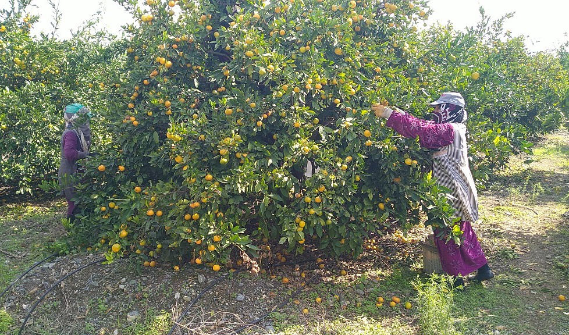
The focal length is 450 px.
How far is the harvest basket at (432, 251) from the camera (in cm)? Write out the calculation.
Edges: (428, 235), (437, 274)
True size ≈ 35.1 cm
Size in pixels = √((437 - 428)² + (274 - 235)²) = 40 px
Depth = focal length · true size / size in pixels = 450 · 35.1 / 40 = 394.9 cm
